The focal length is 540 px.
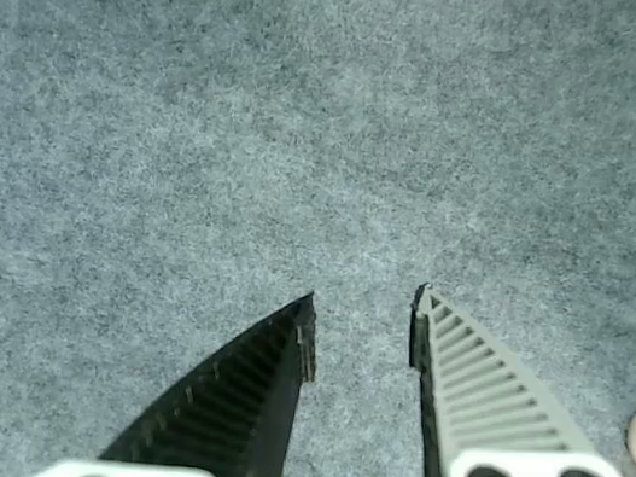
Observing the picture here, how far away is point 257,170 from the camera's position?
0.19 m

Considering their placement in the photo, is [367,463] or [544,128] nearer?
[544,128]

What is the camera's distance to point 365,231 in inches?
7.63

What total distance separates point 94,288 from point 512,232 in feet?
0.51

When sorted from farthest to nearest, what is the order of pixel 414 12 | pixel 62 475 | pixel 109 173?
pixel 109 173 > pixel 414 12 > pixel 62 475

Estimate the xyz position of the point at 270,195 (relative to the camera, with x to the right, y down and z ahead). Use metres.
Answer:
(-0.017, -0.015, 0.194)

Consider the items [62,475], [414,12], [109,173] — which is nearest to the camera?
[62,475]

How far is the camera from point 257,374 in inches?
4.14

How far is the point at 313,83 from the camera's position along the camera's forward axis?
18.4cm

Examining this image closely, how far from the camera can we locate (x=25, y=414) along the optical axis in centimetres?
22.2

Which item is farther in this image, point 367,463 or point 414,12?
point 367,463

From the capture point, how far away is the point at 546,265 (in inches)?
7.51

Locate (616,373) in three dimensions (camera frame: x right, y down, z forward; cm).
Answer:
(11.0, 5.0, 19.7)

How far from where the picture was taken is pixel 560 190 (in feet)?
0.61

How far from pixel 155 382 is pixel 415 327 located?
5.14 inches

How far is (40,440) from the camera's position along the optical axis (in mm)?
224

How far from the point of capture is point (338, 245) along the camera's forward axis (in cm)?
19.6

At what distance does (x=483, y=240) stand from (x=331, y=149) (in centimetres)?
6.3

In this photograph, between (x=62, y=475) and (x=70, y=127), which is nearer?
(x=62, y=475)

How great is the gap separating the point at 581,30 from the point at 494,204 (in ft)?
0.20

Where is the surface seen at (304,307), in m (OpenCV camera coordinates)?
(-0.003, 0.016, 0.129)

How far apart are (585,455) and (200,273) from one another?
5.91 inches

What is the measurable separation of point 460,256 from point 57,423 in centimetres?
17.0
